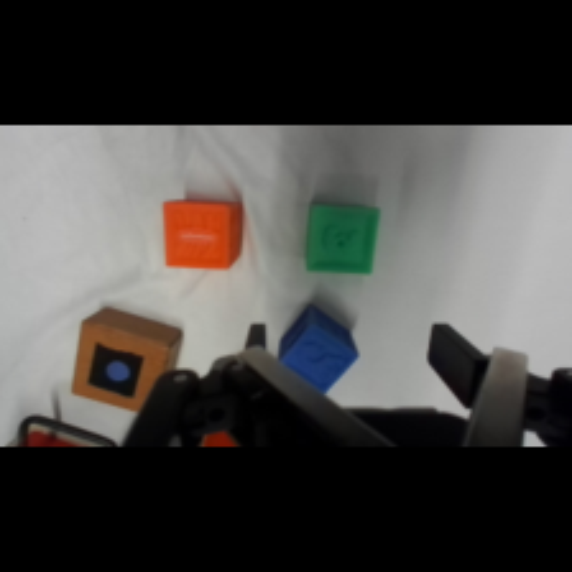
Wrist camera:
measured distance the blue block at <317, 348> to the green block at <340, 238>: 10.2 centimetres
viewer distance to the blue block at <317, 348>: 28.4 centimetres
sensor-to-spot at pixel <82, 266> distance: 32.0 centimetres
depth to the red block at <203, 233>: 25.7 centimetres
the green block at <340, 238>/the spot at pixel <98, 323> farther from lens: The spot at pixel <98, 323>
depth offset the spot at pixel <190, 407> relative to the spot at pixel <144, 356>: -20.7 centimetres
